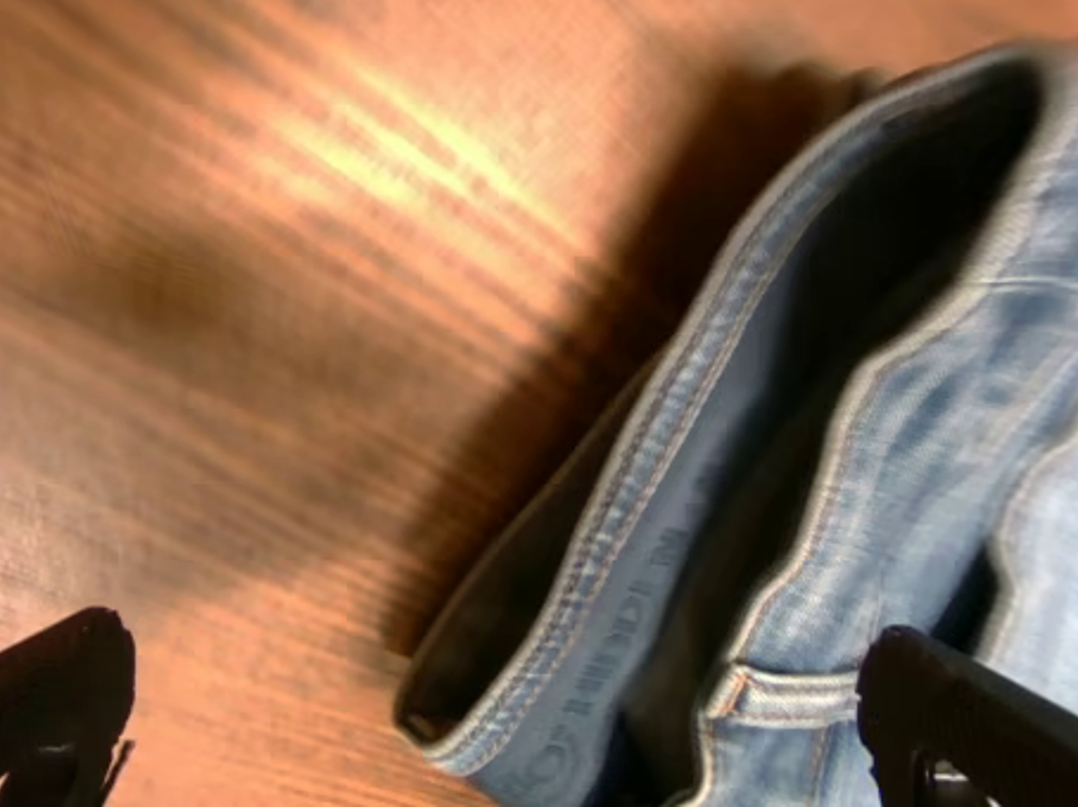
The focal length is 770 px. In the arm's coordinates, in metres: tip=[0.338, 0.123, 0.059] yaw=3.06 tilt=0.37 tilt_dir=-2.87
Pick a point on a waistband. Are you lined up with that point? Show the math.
Waistband: at (737, 449)
Where the gripper would land: (380, 443)
Offset right in the picture ~ 0.064 m
Offset up in the picture ~ 0.002 m
Picture right, in the arm's axes = (cos(yaw), sin(yaw)) = (cos(3.06), sin(3.06)) = (-0.997, 0.082)
Picture up, in the arm's axes = (-sin(yaw), cos(yaw)) = (-0.082, -0.997)
Move = offset right * picture right + offset up * picture up = 0.064 * (-0.997, 0.082) + 0.002 * (-0.082, -0.997) = (-0.064, 0.003) m
Target = tip + move = (0.338, 0.123) + (-0.064, 0.003) = (0.274, 0.126) m
Distance to move = sqrt((-0.064)**2 + 0.003**2) = 0.064 m
Lined up (within 0.02 m)? 0.064 >= 0.02, so no
